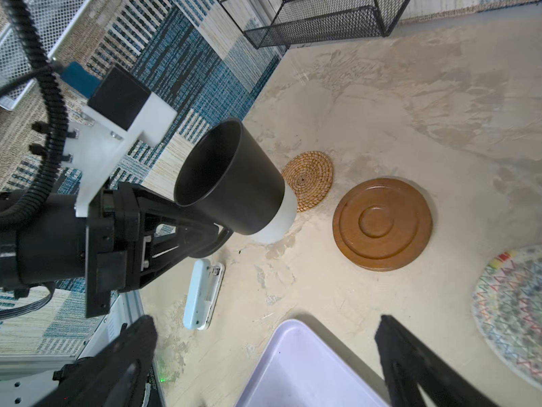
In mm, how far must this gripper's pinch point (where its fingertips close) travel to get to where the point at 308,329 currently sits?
213

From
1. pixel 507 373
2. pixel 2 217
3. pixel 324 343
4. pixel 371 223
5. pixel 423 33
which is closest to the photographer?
pixel 2 217

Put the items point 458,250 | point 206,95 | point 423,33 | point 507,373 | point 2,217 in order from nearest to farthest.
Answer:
point 2,217
point 507,373
point 458,250
point 423,33
point 206,95

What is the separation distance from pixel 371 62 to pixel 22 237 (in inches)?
19.37

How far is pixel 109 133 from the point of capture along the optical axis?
0.496 feet

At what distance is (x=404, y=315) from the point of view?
23.8 centimetres

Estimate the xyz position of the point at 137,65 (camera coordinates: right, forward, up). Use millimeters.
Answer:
(-292, 488, 281)

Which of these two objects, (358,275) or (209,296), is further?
(209,296)

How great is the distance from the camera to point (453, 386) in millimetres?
62

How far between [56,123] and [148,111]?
52 mm

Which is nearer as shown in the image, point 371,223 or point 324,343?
point 324,343

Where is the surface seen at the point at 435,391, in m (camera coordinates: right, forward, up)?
(0.046, 0.066, -0.049)

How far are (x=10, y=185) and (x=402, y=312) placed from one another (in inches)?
27.35

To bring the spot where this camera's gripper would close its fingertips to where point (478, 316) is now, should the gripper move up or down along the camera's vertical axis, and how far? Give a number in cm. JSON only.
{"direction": "down", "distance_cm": 4.2}

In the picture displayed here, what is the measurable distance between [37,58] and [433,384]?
8.44 inches

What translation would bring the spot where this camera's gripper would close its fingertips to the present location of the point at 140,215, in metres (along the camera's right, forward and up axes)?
(-0.085, 0.058, 0.042)

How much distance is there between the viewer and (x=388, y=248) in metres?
0.262

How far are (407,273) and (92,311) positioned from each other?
280 millimetres

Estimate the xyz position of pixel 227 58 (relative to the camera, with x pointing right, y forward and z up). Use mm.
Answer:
(-114, 591, 354)

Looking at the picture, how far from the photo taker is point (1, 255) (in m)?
0.126

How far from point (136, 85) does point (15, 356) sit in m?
0.792

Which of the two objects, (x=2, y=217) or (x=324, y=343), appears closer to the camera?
(x=2, y=217)

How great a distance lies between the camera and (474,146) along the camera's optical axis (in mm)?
259

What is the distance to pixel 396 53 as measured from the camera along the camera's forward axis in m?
0.378

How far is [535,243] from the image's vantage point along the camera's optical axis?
20.4 cm

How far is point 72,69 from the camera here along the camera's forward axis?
0.134m

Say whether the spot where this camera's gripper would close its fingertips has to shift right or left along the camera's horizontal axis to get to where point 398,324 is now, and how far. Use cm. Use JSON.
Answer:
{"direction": "right", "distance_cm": 5.1}
